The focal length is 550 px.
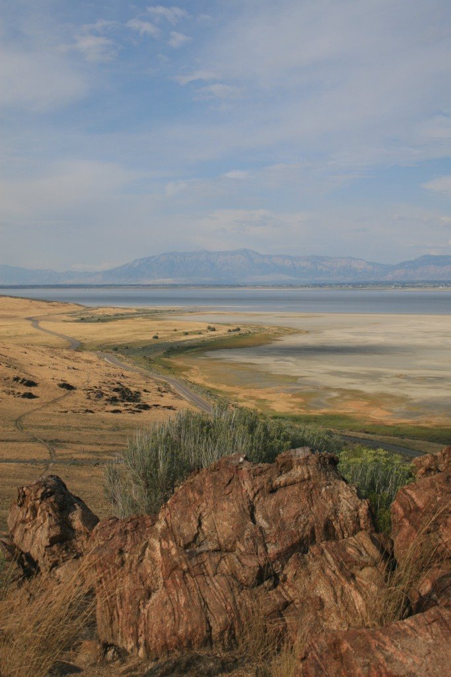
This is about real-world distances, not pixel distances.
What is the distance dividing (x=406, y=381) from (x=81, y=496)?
1495 inches

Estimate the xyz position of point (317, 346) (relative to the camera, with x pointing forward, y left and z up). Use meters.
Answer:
(73.25, -12.27, -1.10)

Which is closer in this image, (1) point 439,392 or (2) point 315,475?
(2) point 315,475

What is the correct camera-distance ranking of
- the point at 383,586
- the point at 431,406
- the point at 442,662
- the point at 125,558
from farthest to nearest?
the point at 431,406 > the point at 125,558 > the point at 383,586 > the point at 442,662

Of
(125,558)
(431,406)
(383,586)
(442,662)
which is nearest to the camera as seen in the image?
(442,662)

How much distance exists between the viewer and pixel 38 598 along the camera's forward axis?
5914mm

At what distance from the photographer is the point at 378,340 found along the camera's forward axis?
79125 millimetres

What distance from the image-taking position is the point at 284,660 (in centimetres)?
477

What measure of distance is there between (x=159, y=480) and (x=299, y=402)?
30203 mm

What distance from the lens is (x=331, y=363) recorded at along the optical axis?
193 ft

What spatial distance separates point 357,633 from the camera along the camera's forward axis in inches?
170

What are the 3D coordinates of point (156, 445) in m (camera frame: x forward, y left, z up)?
(12.94, 1.61, -2.51)

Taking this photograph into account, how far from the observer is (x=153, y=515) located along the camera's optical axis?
22.7ft

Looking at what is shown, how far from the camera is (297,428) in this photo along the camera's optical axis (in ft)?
81.0

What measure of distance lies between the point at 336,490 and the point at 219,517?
1380 millimetres

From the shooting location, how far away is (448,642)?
162 inches

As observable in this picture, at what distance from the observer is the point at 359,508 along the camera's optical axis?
613 cm

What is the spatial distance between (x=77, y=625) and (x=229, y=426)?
36.3 feet

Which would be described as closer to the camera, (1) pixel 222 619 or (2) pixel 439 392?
(1) pixel 222 619

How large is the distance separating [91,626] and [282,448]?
10757 mm

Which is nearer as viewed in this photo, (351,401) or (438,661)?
(438,661)

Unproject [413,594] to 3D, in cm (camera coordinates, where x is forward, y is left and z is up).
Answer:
(510, -174, -236)

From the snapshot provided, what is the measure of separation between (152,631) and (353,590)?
6.87 ft
